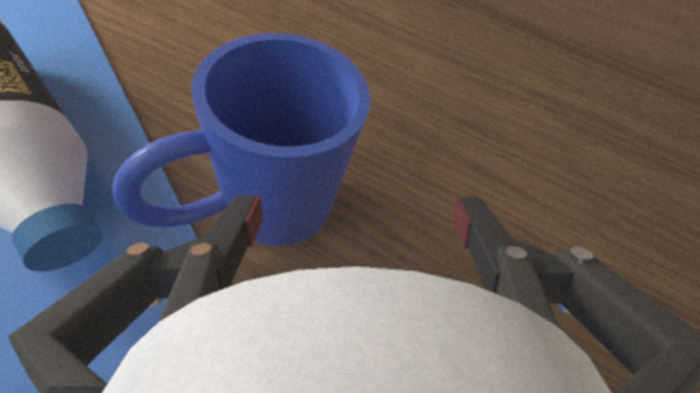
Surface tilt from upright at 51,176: 47°
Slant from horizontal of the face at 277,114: 87°
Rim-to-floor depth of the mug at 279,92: 87 mm
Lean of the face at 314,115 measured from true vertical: 3°
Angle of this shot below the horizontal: 57°
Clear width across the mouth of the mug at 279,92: 65 mm
